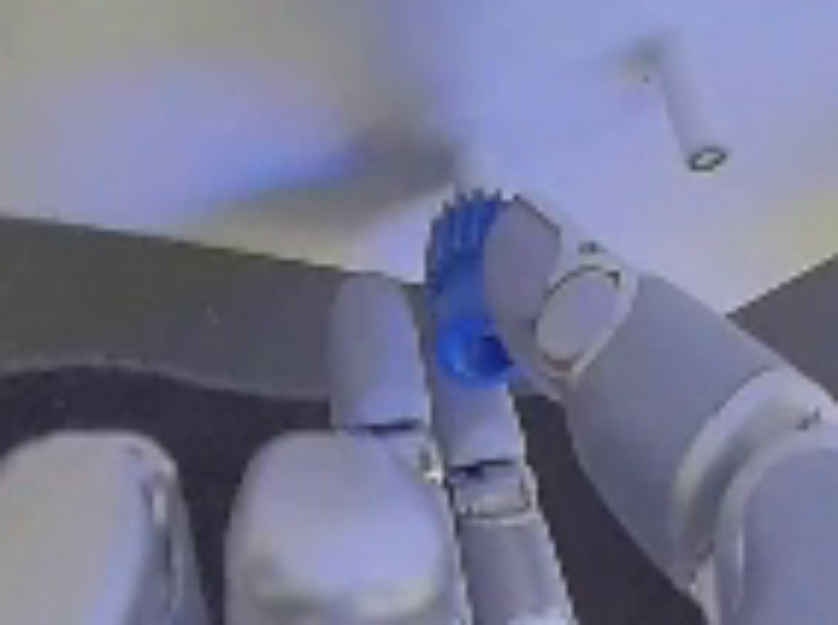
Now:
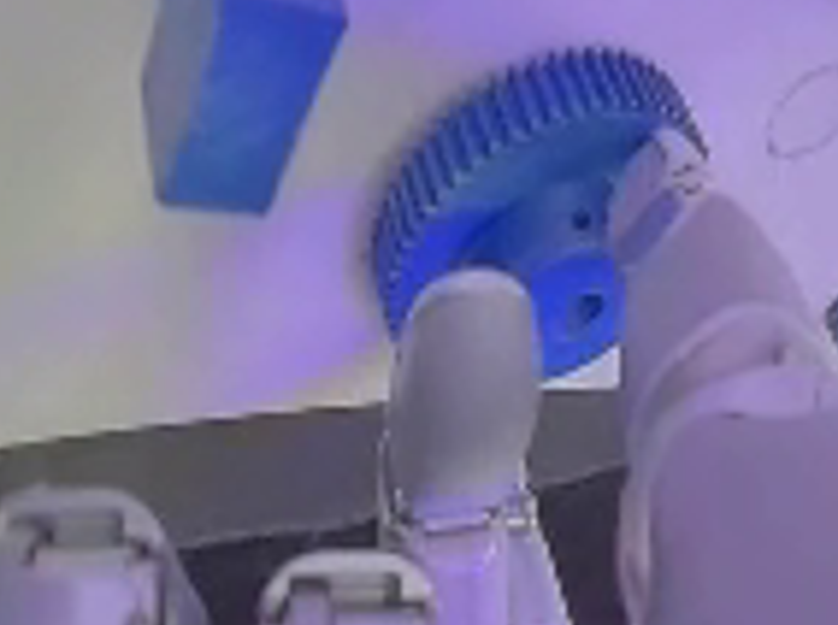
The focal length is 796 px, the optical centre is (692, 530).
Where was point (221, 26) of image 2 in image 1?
moved
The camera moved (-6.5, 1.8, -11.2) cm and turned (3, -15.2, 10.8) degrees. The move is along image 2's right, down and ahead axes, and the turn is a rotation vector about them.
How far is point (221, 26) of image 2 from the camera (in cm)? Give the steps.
Same point in image 1: it moved, so can't triangulate
Depth by eye: about 5.3 cm
